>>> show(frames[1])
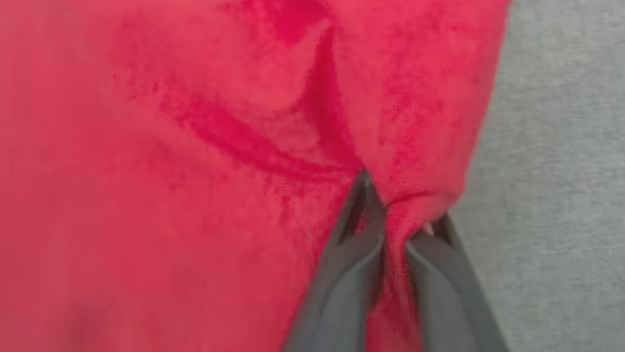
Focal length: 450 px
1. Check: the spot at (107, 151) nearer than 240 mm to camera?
Yes
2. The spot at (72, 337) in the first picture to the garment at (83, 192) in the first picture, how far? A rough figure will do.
53 mm
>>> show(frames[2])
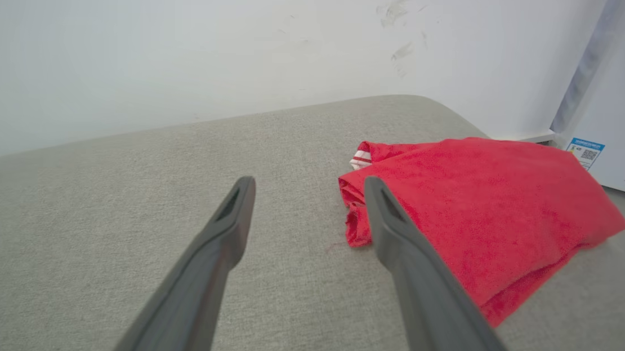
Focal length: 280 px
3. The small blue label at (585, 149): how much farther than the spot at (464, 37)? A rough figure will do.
90 mm
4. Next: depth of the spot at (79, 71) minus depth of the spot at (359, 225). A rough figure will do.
301 mm
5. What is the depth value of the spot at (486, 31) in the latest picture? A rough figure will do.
602 mm
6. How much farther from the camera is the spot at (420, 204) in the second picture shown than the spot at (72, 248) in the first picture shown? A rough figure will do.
47 mm
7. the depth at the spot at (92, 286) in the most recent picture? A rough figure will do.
214 mm
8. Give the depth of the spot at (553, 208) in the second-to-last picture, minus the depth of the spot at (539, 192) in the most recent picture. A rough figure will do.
-63 mm
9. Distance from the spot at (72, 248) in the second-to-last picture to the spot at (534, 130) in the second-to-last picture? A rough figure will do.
176 mm
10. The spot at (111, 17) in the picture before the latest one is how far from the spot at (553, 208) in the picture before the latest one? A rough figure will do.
173 mm
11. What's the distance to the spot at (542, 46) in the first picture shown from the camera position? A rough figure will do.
162 mm
